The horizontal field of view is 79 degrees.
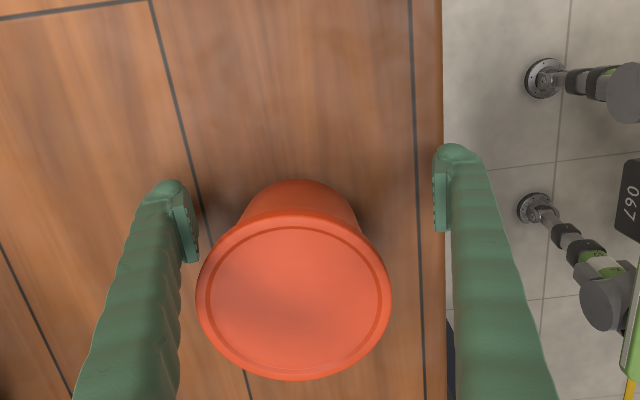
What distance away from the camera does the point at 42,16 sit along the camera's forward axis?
0.690 feet

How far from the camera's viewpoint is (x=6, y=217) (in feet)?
0.82

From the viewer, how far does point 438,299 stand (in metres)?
0.28

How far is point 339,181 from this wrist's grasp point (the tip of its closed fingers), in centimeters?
2.3

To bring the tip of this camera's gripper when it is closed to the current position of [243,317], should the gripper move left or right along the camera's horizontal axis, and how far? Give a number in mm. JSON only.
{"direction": "left", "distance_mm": 33}

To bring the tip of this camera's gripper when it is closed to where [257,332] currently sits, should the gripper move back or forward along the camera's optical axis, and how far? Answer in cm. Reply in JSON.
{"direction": "back", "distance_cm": 4.2}

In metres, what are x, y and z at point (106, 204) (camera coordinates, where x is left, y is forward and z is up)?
(0.138, 0.250, -0.003)

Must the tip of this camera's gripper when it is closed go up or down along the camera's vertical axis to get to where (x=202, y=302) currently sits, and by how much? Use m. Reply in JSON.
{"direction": "down", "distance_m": 0.053}

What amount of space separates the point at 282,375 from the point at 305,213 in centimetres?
9.0

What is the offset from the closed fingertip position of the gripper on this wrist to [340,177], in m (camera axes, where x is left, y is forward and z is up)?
(-0.018, 0.012, 0.010)

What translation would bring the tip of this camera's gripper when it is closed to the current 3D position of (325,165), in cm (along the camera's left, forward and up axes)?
(-0.8, 0.9, 1.7)

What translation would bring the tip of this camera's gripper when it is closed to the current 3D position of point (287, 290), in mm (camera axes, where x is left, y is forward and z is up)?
(11, -51, -47)

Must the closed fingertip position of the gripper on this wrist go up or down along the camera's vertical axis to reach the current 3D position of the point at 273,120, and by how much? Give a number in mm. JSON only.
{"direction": "up", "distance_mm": 44}

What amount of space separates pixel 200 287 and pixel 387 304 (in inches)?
3.49

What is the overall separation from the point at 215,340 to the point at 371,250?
90 millimetres

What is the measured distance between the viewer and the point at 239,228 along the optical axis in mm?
170

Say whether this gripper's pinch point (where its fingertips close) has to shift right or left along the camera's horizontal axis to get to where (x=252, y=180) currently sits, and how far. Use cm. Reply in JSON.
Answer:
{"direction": "left", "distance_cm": 3.8}

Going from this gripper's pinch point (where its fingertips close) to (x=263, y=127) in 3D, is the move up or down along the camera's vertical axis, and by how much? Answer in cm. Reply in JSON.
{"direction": "up", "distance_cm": 4.0}

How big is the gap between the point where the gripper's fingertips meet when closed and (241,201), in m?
0.05

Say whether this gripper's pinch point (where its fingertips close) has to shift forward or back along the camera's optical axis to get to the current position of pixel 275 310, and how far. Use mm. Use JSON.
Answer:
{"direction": "back", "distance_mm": 47}
